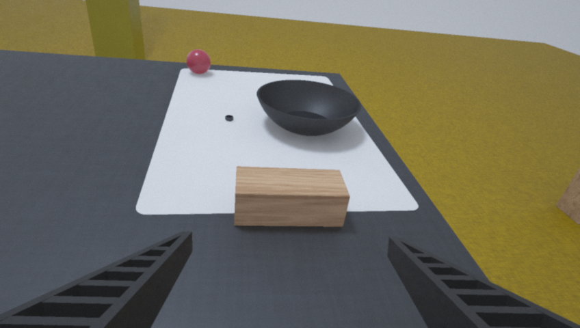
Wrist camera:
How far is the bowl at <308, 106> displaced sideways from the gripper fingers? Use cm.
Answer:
3.0 centimeters right.
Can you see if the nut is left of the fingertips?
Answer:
Yes.
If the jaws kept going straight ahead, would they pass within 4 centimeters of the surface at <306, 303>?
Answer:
No.
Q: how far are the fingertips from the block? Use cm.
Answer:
12.7 centimeters.
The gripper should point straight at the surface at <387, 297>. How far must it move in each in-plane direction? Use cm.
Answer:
7.0 centimeters right, then 7.3 centimeters down.
